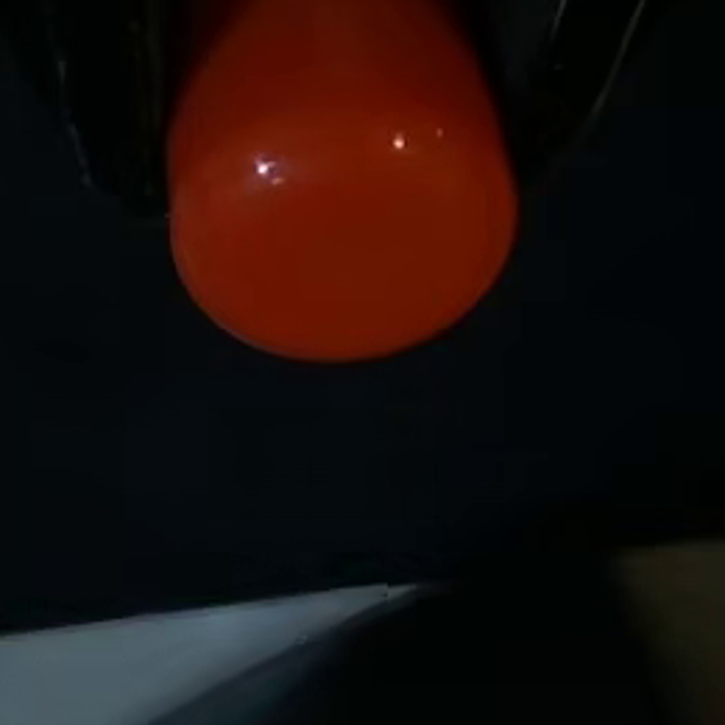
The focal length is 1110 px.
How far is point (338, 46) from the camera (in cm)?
7.4
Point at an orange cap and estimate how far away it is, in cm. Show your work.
Position in the image: (336, 154)
Endpoints: (179, 107), (492, 107)
Size in pixels = 492 − 179 = 313 px
Physical size ≈ 2.1 cm
Distance from the camera = focal length × physical size / size in pixels = 1110 × 2.1 / 313 = 7.4 cm
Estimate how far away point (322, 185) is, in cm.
7.2
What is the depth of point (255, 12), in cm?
8.0
